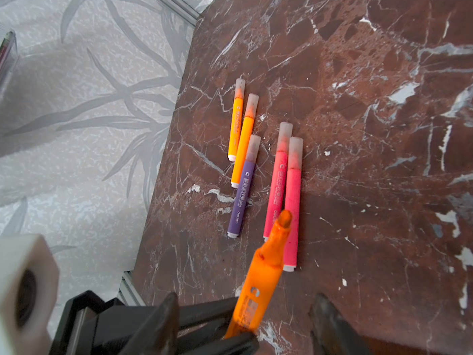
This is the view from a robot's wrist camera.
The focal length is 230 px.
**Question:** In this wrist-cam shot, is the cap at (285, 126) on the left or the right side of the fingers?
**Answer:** That's right.

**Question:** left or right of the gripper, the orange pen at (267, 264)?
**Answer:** That's right.

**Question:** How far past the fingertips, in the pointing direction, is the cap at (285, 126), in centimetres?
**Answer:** 20.6cm along the approach axis.

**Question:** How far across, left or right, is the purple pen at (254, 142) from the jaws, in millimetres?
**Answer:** Should be 20mm right.

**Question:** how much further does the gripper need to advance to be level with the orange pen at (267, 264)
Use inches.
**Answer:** 0.6in ahead.

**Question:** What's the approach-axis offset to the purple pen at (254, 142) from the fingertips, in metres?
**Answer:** About 0.237m, forward only.

